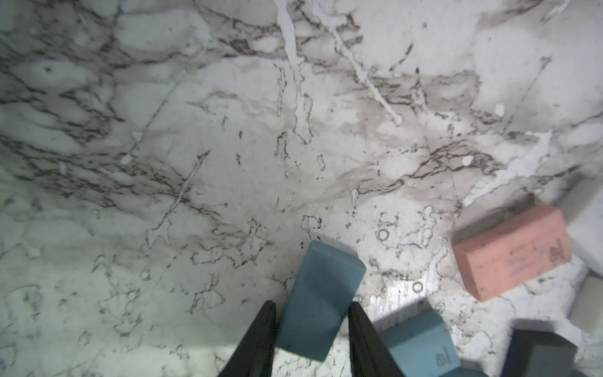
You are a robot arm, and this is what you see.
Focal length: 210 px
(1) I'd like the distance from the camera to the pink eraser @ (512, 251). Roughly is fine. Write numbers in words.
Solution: Nine centimetres.
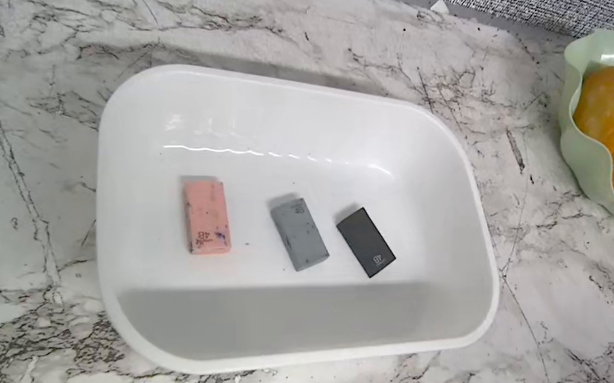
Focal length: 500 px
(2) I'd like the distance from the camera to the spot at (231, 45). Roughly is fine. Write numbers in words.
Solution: Thirty-nine centimetres.
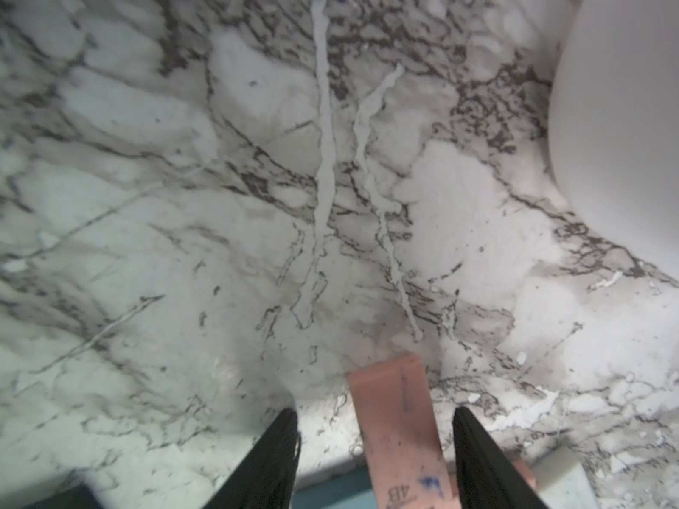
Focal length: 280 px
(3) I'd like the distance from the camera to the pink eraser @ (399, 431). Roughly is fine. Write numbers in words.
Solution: Nine centimetres.
